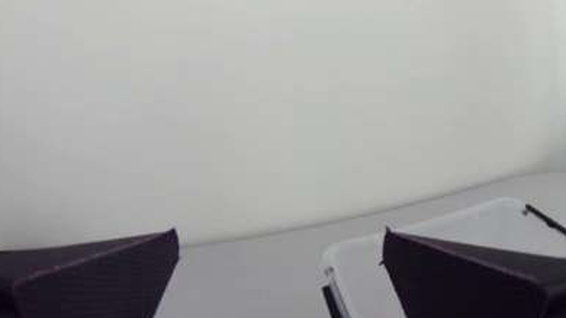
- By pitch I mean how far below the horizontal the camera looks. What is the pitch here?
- 18 degrees
